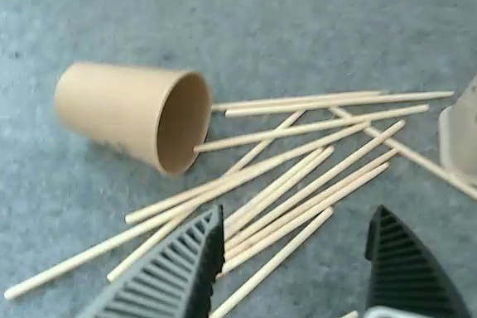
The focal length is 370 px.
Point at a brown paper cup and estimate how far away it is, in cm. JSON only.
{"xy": [146, 112], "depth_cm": 20.2}
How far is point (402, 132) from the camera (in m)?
0.264
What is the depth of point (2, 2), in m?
0.325
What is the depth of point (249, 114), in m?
0.272
